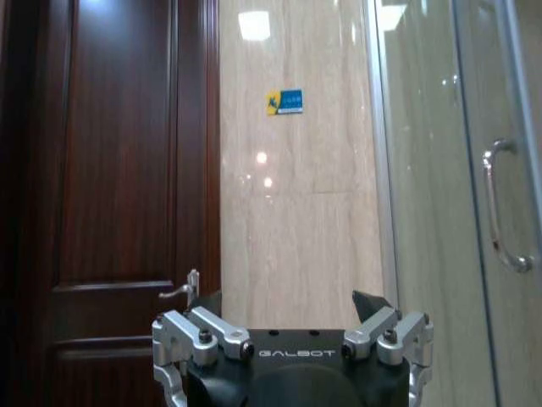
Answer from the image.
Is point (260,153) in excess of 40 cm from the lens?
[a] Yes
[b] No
[a] Yes
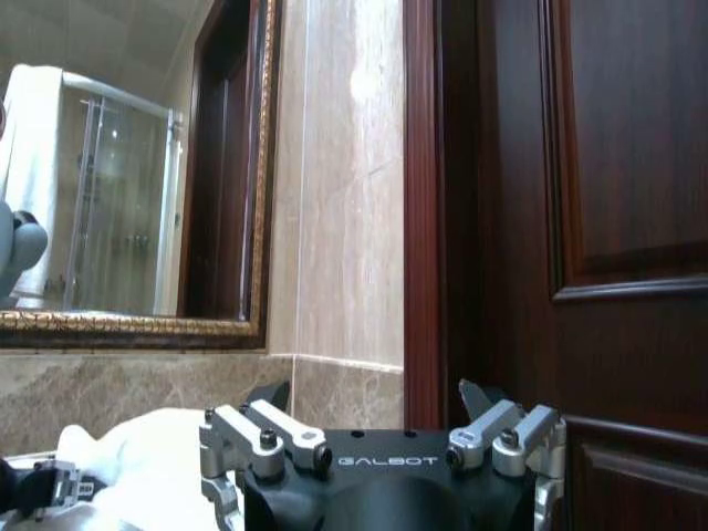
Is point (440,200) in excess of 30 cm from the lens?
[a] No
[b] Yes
[b] Yes
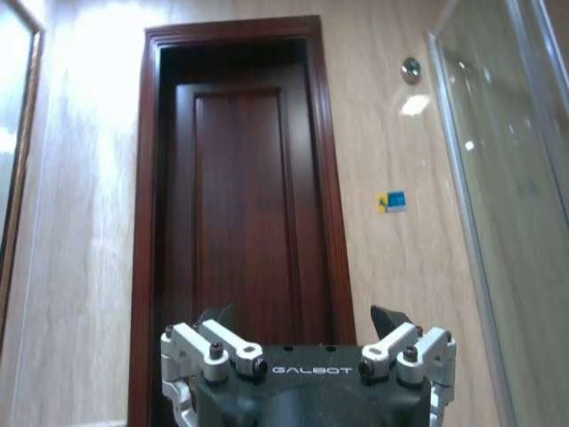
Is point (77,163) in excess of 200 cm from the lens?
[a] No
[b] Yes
[a] No
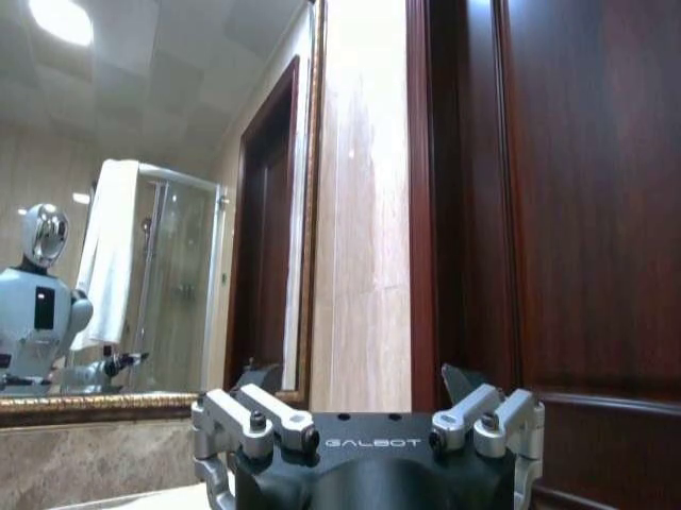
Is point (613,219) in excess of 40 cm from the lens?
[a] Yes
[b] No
[a] Yes
